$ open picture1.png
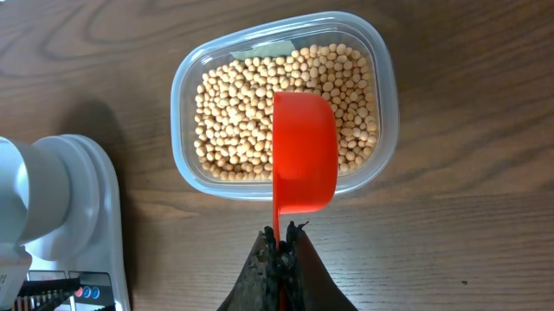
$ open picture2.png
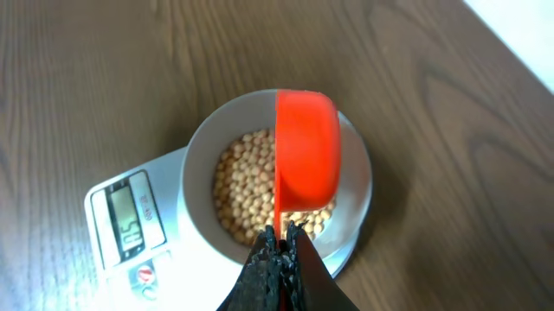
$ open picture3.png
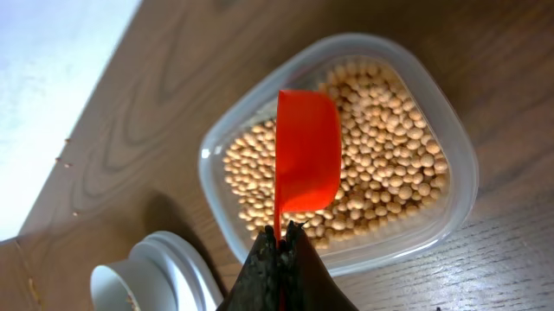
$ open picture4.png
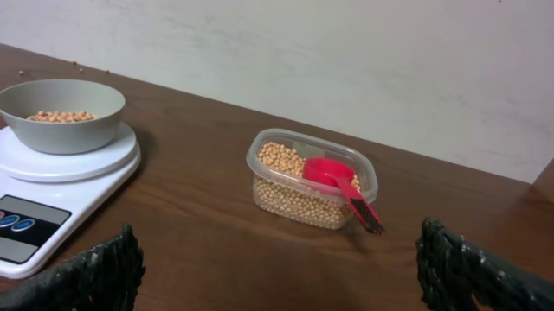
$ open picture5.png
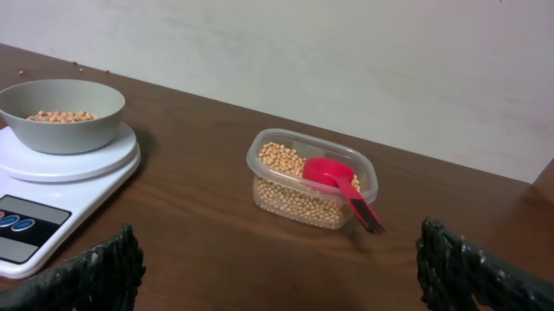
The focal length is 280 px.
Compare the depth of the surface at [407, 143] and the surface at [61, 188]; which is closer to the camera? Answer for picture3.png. the surface at [407, 143]
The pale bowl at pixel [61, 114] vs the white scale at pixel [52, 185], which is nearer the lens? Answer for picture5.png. the white scale
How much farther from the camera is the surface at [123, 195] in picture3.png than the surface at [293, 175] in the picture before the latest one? 12.5 centimeters
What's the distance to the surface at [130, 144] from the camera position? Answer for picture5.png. 35.2 centimeters
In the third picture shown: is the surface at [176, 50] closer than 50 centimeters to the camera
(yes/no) yes
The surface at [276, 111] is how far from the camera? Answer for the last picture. 61.5 centimeters
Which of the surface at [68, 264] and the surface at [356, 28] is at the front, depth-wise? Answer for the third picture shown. the surface at [356, 28]
